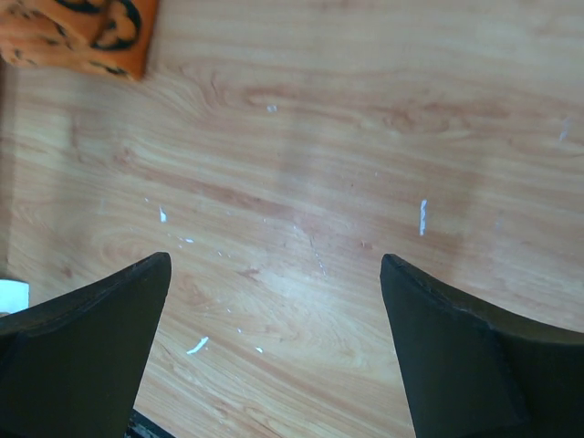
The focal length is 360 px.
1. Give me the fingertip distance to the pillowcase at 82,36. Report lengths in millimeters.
305
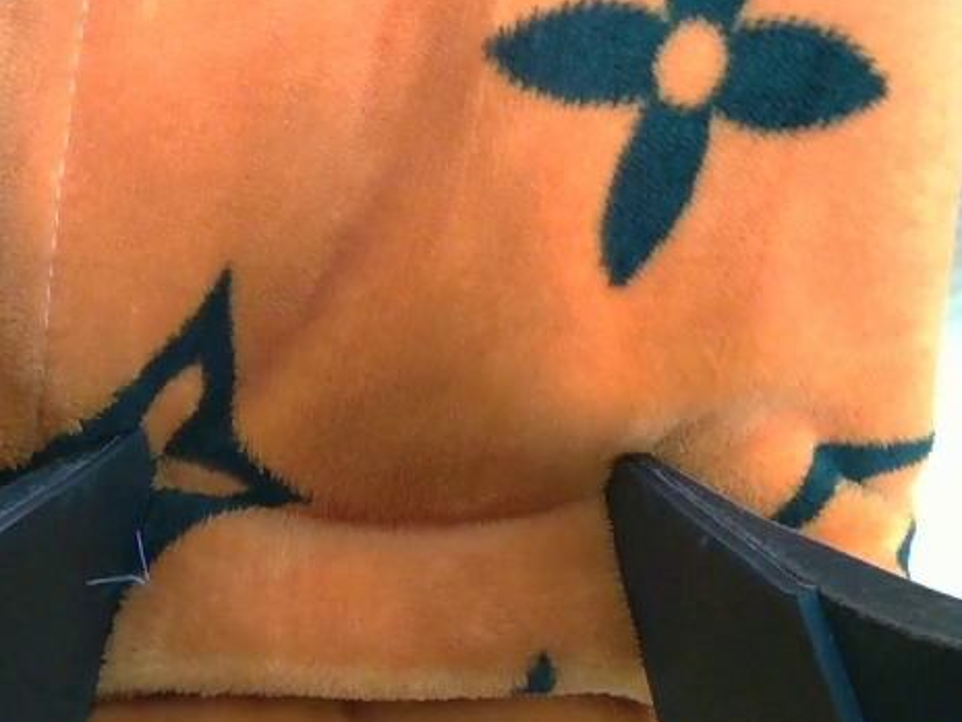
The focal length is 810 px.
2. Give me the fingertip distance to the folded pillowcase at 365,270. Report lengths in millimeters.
41
